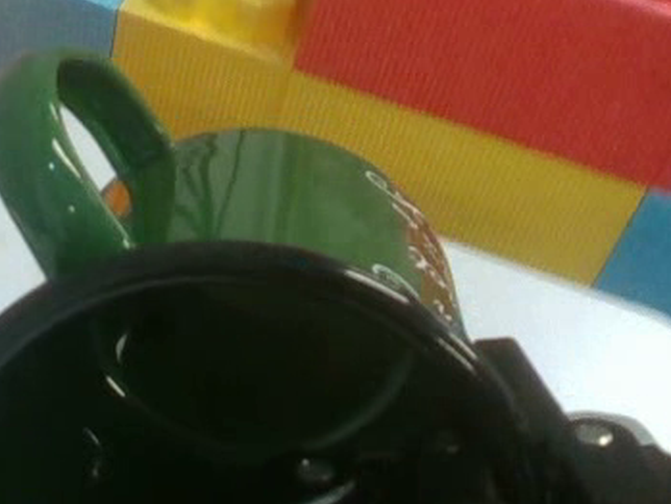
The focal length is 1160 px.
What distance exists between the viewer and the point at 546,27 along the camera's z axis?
0.875 meters

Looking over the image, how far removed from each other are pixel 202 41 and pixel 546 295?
1.337ft

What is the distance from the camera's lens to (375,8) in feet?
2.918

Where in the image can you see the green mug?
[229,387]

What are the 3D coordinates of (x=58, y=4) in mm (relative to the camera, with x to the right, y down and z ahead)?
(-227, -203, 938)

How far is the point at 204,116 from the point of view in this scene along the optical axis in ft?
3.216

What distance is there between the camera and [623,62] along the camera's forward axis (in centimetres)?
88.2

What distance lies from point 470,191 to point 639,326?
0.342 meters

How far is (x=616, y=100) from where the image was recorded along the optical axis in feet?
2.966

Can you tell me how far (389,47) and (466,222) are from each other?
180mm

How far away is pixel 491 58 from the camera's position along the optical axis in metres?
0.899

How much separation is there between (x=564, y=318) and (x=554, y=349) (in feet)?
0.090

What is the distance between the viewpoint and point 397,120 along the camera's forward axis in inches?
37.49

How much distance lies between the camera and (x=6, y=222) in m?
0.595

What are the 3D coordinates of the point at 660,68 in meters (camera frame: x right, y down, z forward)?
(0.241, -0.137, 0.880)
